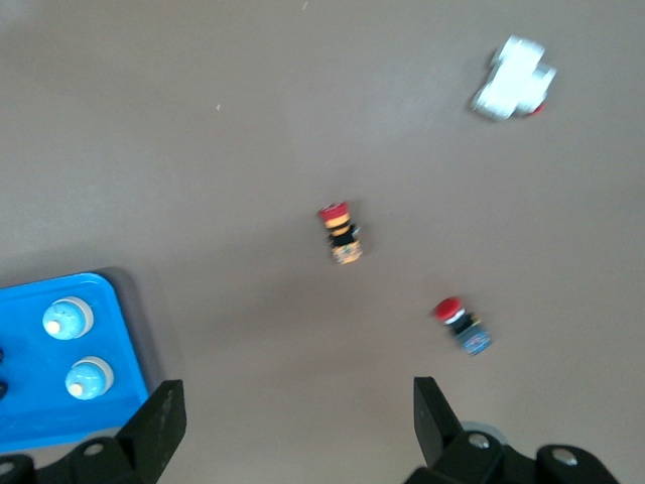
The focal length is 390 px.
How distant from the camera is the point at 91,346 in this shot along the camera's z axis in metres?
0.608

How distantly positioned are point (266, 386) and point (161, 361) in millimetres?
169

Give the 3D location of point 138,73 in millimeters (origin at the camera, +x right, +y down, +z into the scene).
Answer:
(-249, -228, 516)

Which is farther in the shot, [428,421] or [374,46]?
[374,46]

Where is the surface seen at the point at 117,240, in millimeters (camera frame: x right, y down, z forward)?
(-304, -5, 569)

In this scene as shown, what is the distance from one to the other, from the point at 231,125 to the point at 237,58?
8.4cm

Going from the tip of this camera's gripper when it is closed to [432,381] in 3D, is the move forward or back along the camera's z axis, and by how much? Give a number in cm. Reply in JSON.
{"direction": "back", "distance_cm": 2.6}

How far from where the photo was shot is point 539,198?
0.508 meters

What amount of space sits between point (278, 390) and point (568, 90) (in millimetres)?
572

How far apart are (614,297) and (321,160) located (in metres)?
0.439

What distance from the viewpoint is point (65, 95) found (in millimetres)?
530

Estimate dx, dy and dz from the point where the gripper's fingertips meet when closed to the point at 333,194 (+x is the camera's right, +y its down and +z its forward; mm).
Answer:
(22, -127, 365)

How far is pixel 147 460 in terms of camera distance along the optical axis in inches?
4.64

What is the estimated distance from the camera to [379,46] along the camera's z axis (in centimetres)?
48.6

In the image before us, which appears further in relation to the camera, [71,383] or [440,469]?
[71,383]

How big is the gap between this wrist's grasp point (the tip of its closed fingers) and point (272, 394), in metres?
0.476

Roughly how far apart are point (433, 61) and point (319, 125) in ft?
0.533

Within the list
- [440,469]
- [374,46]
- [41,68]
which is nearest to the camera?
[440,469]

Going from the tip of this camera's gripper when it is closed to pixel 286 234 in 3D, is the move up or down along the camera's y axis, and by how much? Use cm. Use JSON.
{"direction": "up", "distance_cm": 7.3}

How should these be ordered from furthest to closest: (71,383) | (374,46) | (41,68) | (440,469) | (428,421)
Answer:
(71,383) > (41,68) > (374,46) > (428,421) > (440,469)

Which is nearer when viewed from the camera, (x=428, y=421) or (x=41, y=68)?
(x=428, y=421)

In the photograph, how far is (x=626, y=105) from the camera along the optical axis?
1.561ft

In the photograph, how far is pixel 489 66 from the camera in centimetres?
48.0

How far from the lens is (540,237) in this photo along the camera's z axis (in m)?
0.518

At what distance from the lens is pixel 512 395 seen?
569mm

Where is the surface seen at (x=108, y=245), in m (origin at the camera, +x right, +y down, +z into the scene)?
(-0.319, 0.003, 0.572)

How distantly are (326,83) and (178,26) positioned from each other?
204 millimetres
